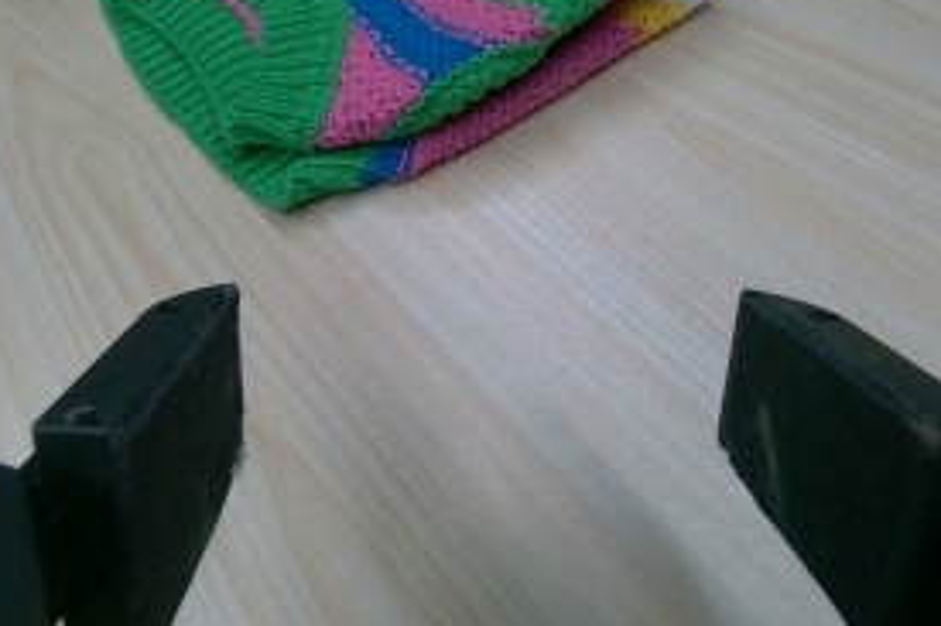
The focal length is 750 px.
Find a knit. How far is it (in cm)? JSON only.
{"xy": [357, 11], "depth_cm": 18.9}
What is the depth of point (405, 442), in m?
0.140
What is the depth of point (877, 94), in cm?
16.7
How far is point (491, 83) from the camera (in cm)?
16.5
